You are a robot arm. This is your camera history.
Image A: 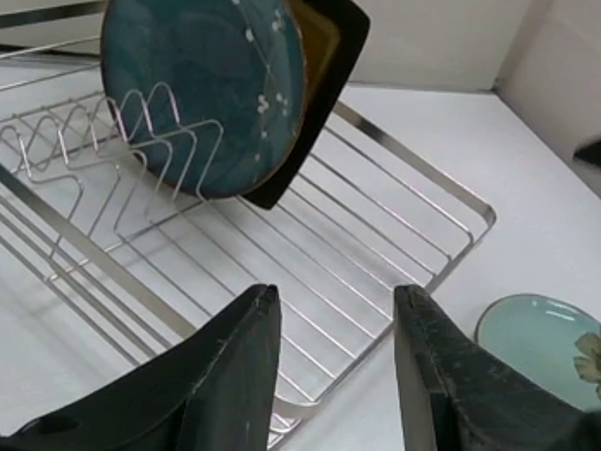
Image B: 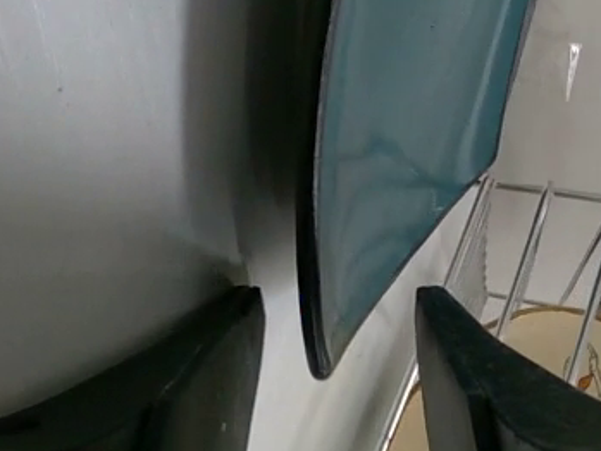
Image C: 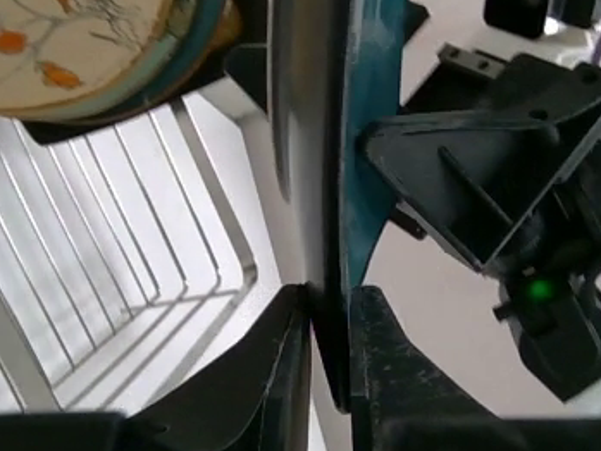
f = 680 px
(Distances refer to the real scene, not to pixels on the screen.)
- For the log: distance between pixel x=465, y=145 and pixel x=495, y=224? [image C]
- 1.5 inches
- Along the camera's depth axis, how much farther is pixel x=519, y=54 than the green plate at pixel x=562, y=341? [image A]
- 16.8 inches
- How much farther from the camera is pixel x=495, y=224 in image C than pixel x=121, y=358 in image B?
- 6.0 inches
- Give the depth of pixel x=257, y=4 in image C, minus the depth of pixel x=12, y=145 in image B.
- 16.1 inches
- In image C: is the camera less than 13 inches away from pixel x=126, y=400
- No
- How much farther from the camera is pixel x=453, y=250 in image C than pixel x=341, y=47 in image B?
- 6.1 inches
